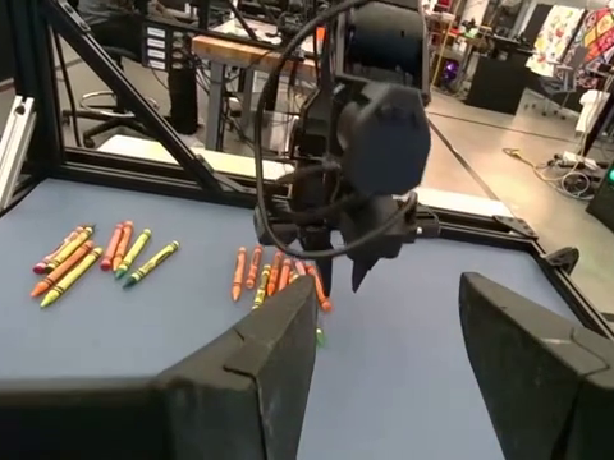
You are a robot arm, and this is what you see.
quick check: pixel x=485, y=142 or pixel x=464, y=403 closer to cam?
Answer: pixel x=464, y=403
distance from pixel x=485, y=132 to pixel x=485, y=142 (metres)? No need to be exact. Leave out the unit.
Answer: 0.4
Depth-wise, which is further back, pixel x=507, y=203 or pixel x=485, y=132?
Answer: pixel x=485, y=132
Give me the range from the camera to pixel x=544, y=132. (in metres) No need to be exact. Leave out the unit.
Answer: 5.0
